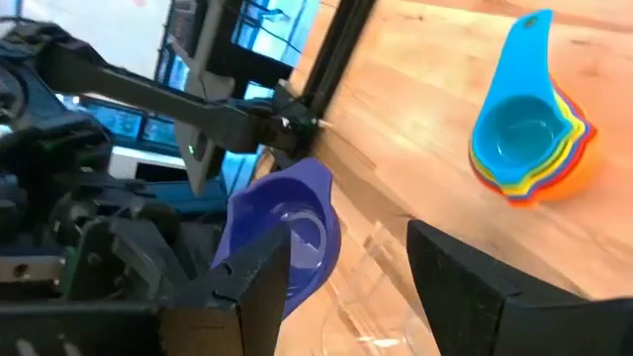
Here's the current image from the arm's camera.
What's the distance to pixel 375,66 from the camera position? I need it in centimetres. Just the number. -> 47.8
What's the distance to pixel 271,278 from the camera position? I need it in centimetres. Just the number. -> 7.7
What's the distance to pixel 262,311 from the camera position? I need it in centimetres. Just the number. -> 7.1
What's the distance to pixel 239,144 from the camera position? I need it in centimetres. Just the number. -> 51.2
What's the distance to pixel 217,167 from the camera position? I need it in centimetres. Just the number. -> 94.5
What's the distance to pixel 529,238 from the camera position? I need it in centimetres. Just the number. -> 27.5
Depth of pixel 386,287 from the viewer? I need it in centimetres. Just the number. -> 39.3
